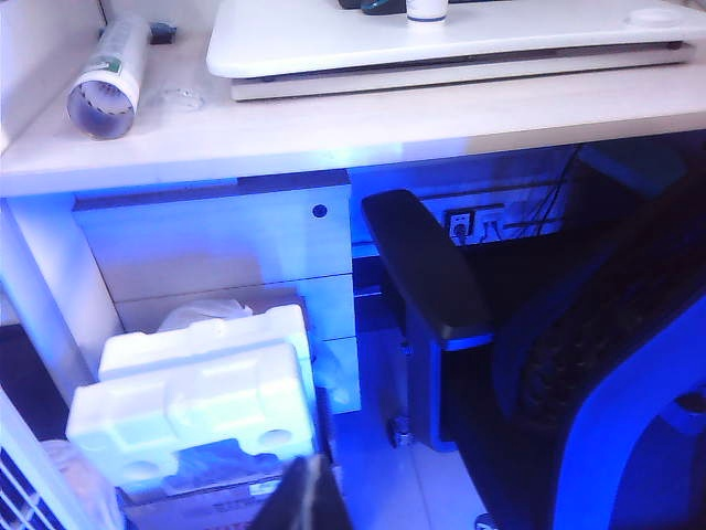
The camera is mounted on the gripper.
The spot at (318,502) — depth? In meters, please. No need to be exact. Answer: 0.08 meters
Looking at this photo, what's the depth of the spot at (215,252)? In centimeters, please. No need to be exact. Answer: 82 centimeters
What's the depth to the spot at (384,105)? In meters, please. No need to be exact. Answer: 0.66 meters
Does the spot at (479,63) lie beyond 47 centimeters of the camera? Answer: yes
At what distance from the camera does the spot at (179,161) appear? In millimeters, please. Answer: 553 millimeters
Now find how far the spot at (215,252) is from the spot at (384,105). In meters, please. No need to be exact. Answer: 0.37 meters
